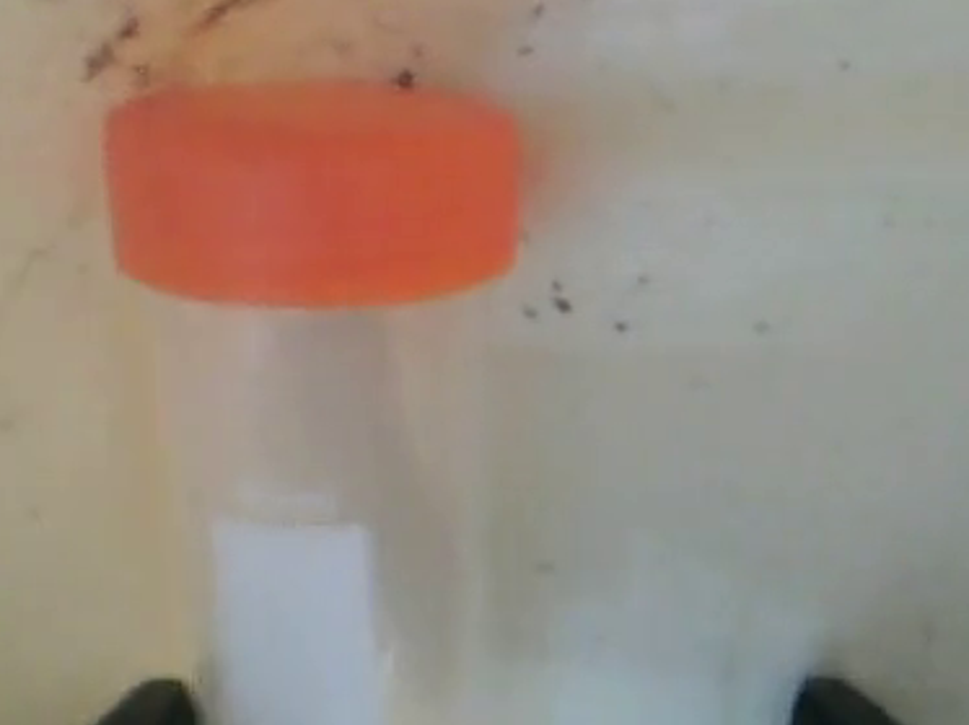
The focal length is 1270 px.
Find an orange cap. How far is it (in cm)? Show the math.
Location: (319, 195)
Opposite edges: (110, 195), (519, 195)
Apparent span = 519 - 110 = 409 px
Real span ~ 3.0 cm
Depth = focal length * real span / apparent span = 1270 * 3.0 / 409 = 9.3 cm
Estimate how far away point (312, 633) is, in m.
0.12
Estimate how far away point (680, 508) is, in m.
0.12
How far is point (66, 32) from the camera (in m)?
0.09
